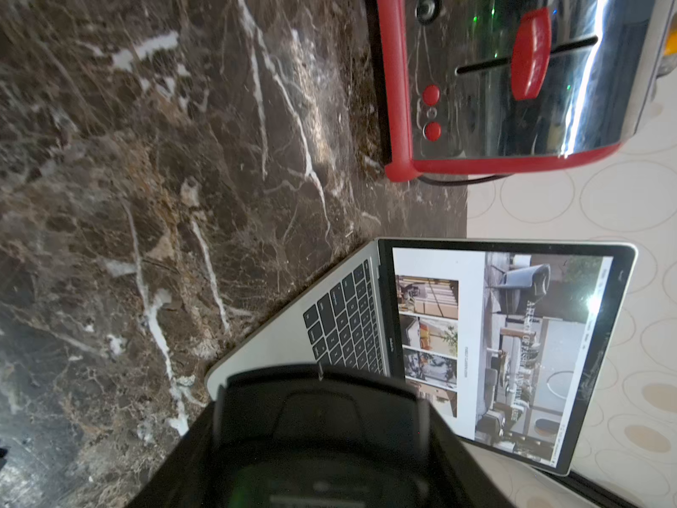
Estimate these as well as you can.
1. what depth is the spot at pixel (396, 313) at
[centimetres]
35.9
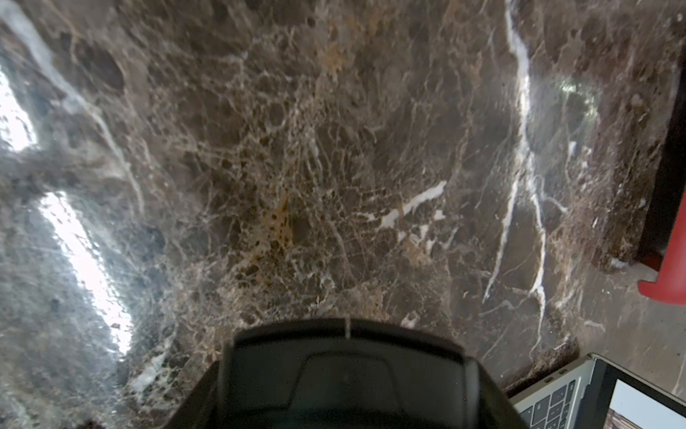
2. what depth is the spot at pixel (474, 274) at
[centimetres]
20.6
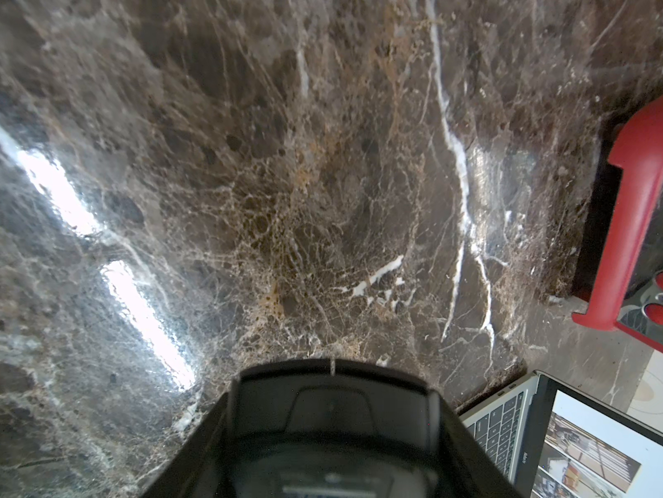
3. what depth is the spot at pixel (37, 294) at
[centimetres]
11.0
